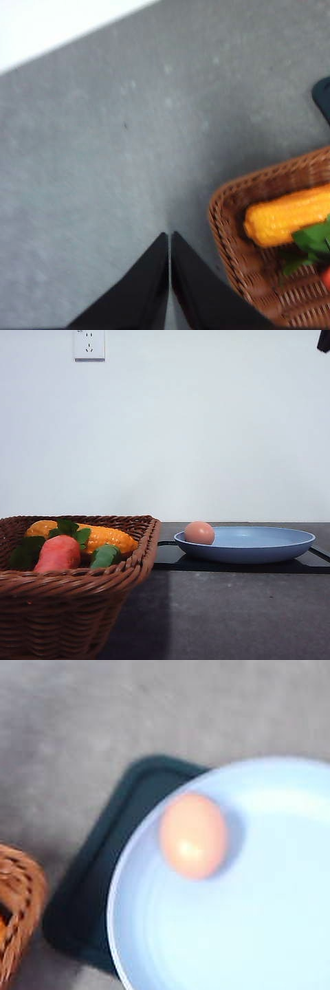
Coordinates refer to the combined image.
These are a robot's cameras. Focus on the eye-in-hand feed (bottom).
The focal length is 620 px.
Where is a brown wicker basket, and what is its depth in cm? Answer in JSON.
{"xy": [17, 876], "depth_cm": 37.4}
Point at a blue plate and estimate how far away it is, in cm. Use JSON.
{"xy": [310, 928], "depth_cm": 39.0}
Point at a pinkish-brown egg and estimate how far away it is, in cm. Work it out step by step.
Location: (194, 835)
Edge pixels: (193, 794), (193, 879)
Size in pixels = 879 - 794 = 85 px
Actual size: about 5.4 cm
Distance from the camera = focal length * actual size / size in pixels = 620 * 5.4 / 85 = 39.4 cm
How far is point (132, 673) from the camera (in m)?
0.506
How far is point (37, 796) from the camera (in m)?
0.470
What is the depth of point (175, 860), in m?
0.391
